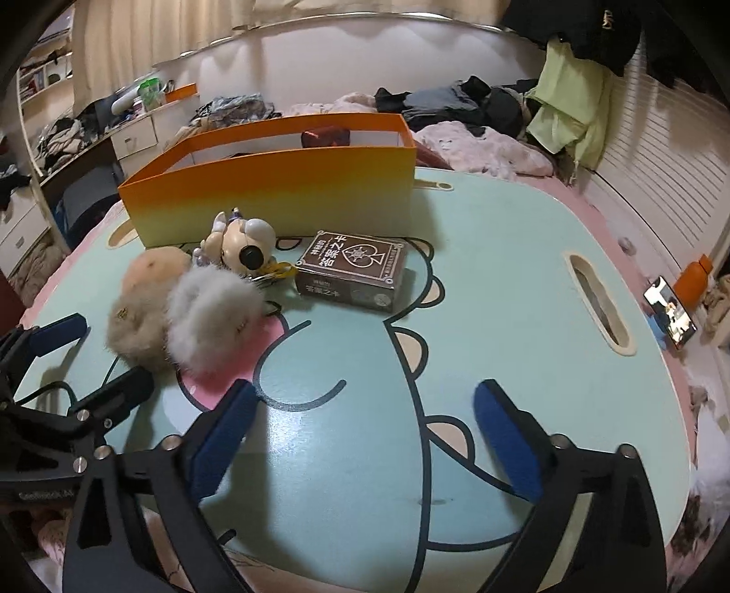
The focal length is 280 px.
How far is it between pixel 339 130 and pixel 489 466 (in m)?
0.24

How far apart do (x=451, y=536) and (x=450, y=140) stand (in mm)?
783

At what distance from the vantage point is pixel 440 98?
756 mm

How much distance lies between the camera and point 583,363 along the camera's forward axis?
112 millimetres

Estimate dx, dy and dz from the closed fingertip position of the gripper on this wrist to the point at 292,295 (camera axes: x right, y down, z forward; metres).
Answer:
(-0.038, -0.041, 0.018)

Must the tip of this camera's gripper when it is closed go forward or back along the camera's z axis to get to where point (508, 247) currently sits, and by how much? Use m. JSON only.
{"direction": "forward", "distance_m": 0.046}

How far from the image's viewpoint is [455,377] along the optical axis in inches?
4.52

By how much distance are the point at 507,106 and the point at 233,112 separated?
1096 millimetres

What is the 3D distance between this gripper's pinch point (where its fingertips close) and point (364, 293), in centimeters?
4.2

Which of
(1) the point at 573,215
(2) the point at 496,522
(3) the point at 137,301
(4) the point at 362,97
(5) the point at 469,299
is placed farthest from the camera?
(4) the point at 362,97

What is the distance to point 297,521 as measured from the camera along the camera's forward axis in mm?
75

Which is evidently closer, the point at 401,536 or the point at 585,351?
the point at 401,536

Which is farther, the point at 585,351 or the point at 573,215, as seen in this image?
the point at 573,215

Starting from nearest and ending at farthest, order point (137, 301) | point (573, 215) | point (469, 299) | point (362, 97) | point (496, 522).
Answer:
point (496, 522) < point (137, 301) < point (469, 299) < point (573, 215) < point (362, 97)

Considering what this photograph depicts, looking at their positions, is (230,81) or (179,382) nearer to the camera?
(179,382)

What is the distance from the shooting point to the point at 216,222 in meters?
0.13

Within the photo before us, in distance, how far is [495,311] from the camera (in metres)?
0.14

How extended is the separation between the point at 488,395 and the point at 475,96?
1061 mm

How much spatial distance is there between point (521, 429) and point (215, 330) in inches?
4.60

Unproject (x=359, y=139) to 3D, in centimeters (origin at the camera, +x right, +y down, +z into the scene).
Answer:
(-0.1, -14.5, 21.8)

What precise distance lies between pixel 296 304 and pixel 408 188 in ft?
0.29

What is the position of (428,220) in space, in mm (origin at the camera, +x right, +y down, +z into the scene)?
(49, -62, 196)

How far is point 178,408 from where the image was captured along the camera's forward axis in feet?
0.33

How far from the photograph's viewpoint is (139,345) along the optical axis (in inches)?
3.85

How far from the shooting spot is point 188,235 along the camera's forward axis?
17.5 centimetres

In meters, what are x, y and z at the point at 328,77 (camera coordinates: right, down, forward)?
(-0.139, -0.953, 0.893)

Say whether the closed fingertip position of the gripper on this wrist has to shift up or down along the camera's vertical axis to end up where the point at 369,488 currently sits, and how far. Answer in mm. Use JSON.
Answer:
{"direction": "down", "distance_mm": 30}
